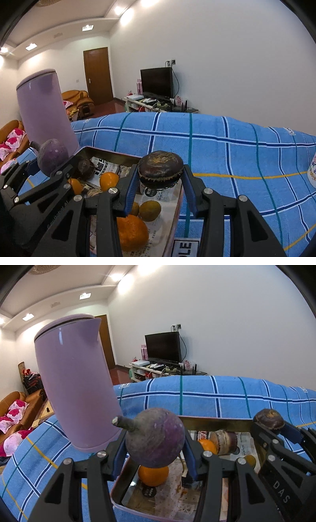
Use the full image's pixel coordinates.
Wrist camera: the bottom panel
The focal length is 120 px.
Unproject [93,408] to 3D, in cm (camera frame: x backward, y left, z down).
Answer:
(-17.2, 9.7, 1.2)

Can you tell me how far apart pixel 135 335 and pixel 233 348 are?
6.905ft

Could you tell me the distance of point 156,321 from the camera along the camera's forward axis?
5.841 feet

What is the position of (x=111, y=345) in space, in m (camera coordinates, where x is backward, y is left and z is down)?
(-3.756, 1.548, -1.944)

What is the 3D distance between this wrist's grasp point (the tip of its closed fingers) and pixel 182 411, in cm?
12.4

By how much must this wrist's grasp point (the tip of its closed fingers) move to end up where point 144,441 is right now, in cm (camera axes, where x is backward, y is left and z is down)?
(4.6, 0.8, -0.5)

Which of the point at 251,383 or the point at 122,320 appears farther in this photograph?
the point at 122,320

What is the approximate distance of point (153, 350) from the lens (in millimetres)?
1935

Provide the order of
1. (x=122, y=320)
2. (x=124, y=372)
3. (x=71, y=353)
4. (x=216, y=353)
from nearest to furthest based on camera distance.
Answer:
1. (x=71, y=353)
2. (x=216, y=353)
3. (x=122, y=320)
4. (x=124, y=372)

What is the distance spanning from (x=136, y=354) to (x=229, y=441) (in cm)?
293.0

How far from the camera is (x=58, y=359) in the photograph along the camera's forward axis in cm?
11.7

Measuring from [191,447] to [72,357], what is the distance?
0.573 ft

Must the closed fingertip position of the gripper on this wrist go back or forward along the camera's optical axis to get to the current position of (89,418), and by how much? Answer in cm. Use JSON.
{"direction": "forward", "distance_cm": 4.0}

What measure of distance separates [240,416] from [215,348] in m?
1.31

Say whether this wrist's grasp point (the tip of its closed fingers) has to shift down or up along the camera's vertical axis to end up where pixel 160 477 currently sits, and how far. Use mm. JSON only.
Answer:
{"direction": "down", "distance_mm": 58}

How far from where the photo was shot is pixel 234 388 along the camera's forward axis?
238 millimetres

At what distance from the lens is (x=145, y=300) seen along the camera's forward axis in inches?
67.33

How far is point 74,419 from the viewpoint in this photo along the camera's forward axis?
160mm

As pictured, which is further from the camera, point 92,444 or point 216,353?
point 216,353

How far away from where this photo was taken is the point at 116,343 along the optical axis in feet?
11.67

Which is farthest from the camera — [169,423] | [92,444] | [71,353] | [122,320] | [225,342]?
[122,320]

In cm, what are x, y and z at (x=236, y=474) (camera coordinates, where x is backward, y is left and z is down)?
(-5.6, -5.5, 5.0)

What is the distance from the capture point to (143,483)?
13.7 centimetres

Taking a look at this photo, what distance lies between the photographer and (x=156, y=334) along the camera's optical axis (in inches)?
67.49

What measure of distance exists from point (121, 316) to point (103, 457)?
3.56 meters

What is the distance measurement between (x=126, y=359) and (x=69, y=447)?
3.44 meters

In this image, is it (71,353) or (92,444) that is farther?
(92,444)
